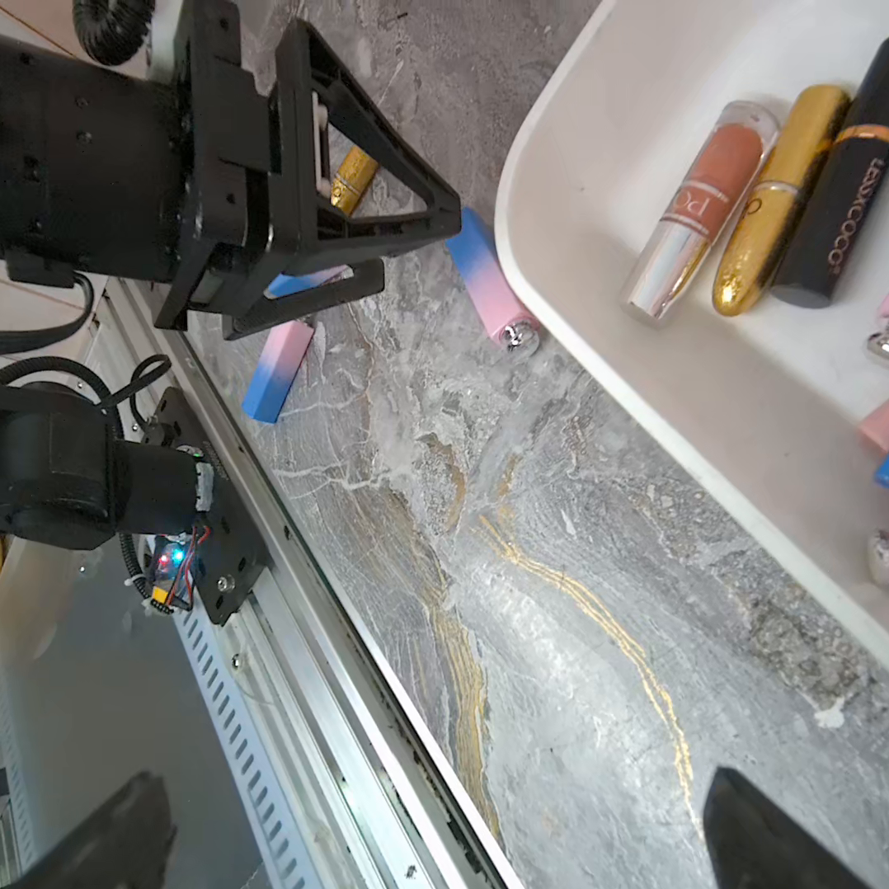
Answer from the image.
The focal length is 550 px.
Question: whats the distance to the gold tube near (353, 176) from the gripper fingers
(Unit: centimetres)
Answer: 34.6 centimetres

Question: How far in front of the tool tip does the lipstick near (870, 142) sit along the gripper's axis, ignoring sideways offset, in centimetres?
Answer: 14.6 centimetres

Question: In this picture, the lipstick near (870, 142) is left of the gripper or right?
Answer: right

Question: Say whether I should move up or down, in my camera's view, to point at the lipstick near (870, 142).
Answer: up

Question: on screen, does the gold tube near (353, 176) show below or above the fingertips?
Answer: above

